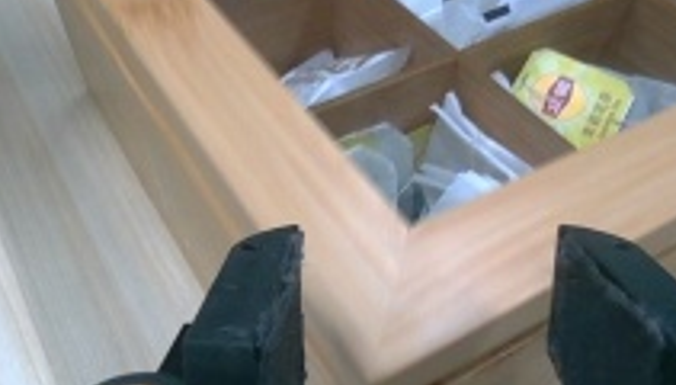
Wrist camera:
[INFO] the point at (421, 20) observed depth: 20.4 cm
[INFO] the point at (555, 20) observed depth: 20.5 cm
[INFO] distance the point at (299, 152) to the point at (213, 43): 4.5 cm
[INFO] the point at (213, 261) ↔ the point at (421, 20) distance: 9.1 cm
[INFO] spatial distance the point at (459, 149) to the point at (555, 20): 5.5 cm
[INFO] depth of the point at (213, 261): 19.6 cm
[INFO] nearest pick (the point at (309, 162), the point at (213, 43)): the point at (309, 162)
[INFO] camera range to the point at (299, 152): 14.3 cm
